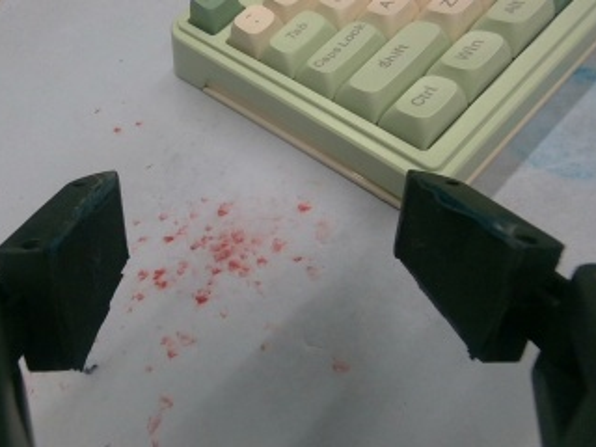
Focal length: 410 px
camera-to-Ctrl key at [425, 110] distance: 0.123 meters
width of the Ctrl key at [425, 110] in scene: 0.023 meters
